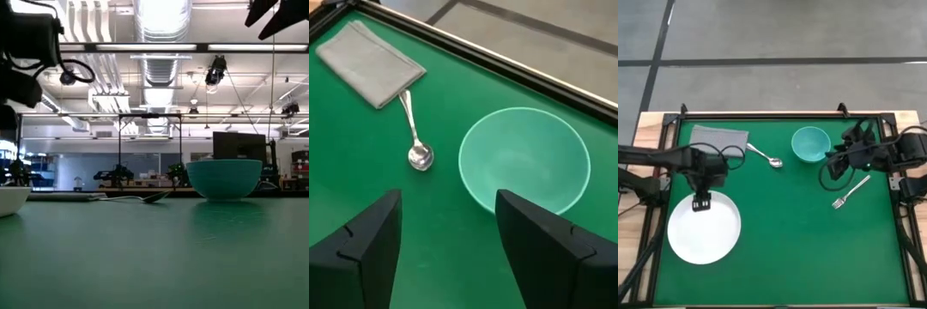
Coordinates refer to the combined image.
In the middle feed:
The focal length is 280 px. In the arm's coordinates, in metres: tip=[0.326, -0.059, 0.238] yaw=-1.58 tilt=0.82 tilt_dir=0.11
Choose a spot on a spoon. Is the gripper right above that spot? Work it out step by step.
Spoon: pixel (415, 138)
Spot straight below the gripper: (466, 262)
Offset right in the image ≈ -0.068 m
Offset up in the image ≈ 0.181 m
Image right, in the arm's axes = (cos(yaw), sin(yaw)) = (cos(-1.58), sin(-1.58)) = (-0.009, -1.000)
Image up, in the arm's axes = (-sin(yaw), cos(yaw)) = (1.000, -0.009)
Move = offset right · image right + offset up · image up = -0.068 · (-0.009, -1.000) + 0.181 · (1.000, -0.009) = (0.182, 0.066) m
New position = tip + move = (0.326, -0.059) + (0.182, 0.066) = (0.508, 0.007) m
Distance to move = √(0.182² + 0.066²) = 0.194 m
Lined up (within 0.02 m)? 0.194 ≥ 0.02, so no
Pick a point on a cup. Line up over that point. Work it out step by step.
Cup: pixel (524, 170)
Spot straight below the gripper: (466, 262)
Offset right in the image ≈ 0.085 m
Offset up in the image ≈ 0.114 m
Image right, in the arm's axes = (cos(yaw), sin(yaw)) = (cos(-1.58), sin(-1.58)) = (-0.009, -1.000)
Image up, in the arm's axes = (-sin(yaw), cos(yaw)) = (1.000, -0.009)
Move = offset right · image right + offset up · image up = 0.085 · (-0.009, -1.000) + 0.114 · (1.000, -0.009) = (0.113, -0.086) m
New position = tip + move = (0.326, -0.059) + (0.113, -0.086) = (0.439, -0.145) m
Distance to move = √(0.113² + (-0.086)²) = 0.142 m
Lined up before moving (within 0.02 m)? 0.142 ≥ 0.02, so no
